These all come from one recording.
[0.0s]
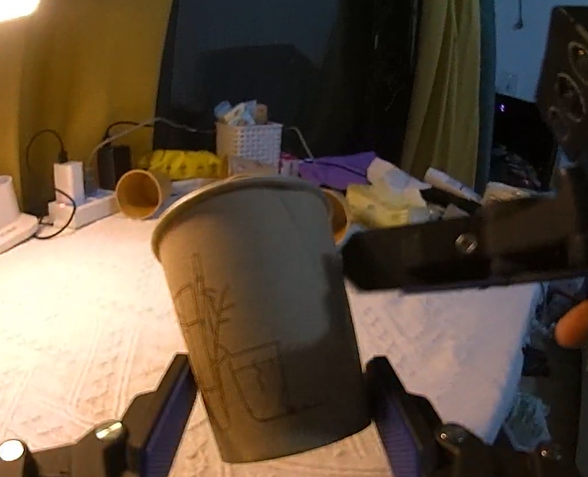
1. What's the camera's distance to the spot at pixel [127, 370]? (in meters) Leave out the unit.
0.206
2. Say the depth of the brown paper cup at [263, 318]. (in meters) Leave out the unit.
0.095
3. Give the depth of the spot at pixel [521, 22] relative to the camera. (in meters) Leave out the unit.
1.580
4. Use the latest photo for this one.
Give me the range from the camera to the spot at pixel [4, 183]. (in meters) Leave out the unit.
0.354
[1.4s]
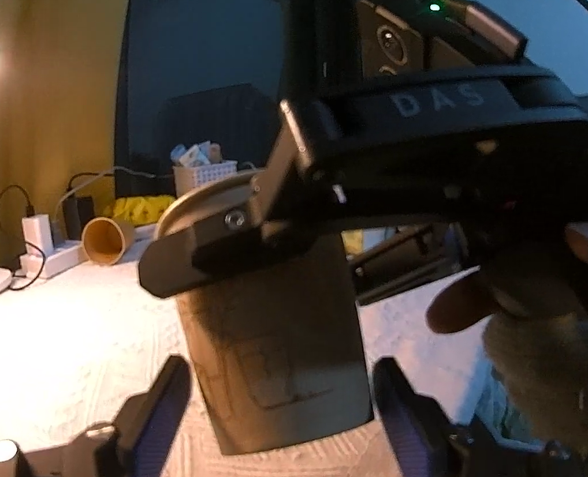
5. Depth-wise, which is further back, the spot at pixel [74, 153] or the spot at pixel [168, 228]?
spot at pixel [74, 153]
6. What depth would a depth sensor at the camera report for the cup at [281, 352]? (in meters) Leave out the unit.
0.094
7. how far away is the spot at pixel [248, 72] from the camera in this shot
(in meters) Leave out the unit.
1.112
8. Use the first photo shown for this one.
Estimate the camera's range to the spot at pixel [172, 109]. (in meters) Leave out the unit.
0.632
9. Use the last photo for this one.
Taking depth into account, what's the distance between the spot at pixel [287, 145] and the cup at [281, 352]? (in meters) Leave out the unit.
0.056
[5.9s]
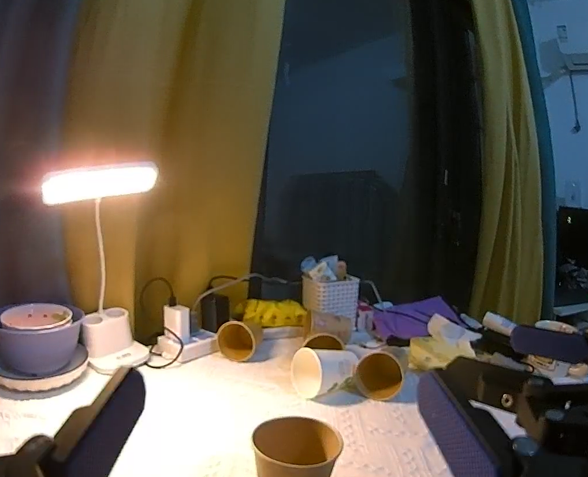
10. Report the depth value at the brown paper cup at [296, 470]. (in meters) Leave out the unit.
0.210
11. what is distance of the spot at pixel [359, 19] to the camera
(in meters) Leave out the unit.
1.215
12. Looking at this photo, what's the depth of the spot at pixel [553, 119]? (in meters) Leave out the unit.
1.725
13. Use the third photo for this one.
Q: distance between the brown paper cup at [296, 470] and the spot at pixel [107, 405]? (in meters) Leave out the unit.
0.183
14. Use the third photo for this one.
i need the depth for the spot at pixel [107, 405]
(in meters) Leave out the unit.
0.080
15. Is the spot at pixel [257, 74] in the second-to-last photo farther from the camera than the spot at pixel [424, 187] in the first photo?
yes
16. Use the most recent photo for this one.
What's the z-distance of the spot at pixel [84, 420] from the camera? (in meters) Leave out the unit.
0.071
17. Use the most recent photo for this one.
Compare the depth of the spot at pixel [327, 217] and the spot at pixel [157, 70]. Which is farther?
spot at pixel [327, 217]
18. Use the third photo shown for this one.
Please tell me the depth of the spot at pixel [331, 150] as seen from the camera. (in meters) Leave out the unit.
1.188
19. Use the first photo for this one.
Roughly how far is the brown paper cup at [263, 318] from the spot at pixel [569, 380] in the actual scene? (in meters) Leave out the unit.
1.665
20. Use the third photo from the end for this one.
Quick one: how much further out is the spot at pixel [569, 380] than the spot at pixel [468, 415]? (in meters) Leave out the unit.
0.893
